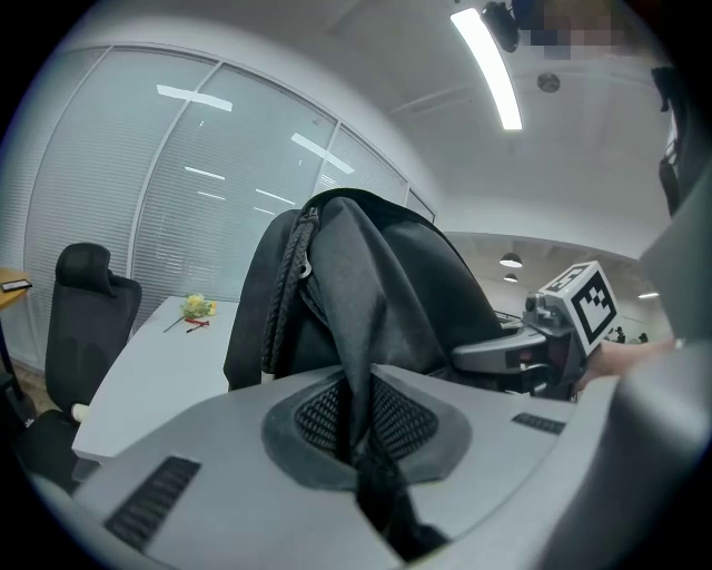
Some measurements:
Q1. I'm wondering how far the surface at (228,202) is from the surface at (463,377). Answer in mm.
A1. 1247

Q2. I'm wondering how far the surface at (454,365) is from the surface at (490,285). Answer in mm.
A2. 6687

Q3. I'm wondering how far the surface at (448,160) is from the surface at (363,128). Answer in mm.
A3. 1790

Q4. Does the surface at (228,202) appear closer to the camera than the surface at (454,365) in this picture?
A4. No

Q5. The surface at (448,160) or the surface at (490,285), which one's closer?
A5. surface at (448,160)

Q6. am i right that the surface at (363,128) is further from camera than the surface at (246,148)
A6. Yes

Q7. Let me know the depth of the surface at (463,377). Answer in mm.
A7. 142

